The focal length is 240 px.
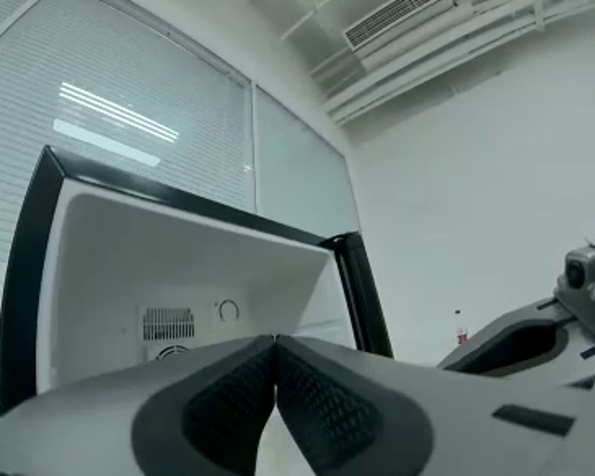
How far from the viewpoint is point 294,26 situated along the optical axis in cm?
148.0

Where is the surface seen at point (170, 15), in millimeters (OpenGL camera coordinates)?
(-597, 1082, -822)

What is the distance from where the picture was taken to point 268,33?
1580mm

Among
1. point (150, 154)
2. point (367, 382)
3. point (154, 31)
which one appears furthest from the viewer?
point (154, 31)

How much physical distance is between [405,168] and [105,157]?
6.425 feet

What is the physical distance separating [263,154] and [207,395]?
1.17 m

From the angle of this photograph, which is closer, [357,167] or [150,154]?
[150,154]

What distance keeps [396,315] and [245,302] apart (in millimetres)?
1472

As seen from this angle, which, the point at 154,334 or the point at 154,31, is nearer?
the point at 154,334

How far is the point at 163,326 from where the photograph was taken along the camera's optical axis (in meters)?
0.34

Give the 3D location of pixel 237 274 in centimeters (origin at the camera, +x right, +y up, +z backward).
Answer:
(-9.6, -6.0, -38.8)

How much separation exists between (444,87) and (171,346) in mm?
2556

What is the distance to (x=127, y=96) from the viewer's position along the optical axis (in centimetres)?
63.0

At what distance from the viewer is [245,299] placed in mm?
485

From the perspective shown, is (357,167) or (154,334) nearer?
(154,334)

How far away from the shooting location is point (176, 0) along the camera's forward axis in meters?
0.87

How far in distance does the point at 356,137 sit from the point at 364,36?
0.90m

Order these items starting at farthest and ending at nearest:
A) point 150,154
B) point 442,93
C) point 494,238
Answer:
point 442,93
point 494,238
point 150,154

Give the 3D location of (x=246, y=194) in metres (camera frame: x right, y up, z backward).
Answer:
(-0.206, 0.176, -0.980)

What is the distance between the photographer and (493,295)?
1.36 m

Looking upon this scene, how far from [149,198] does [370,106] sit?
85.61 inches

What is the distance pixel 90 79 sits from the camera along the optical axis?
1.721 ft

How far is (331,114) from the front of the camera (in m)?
2.02
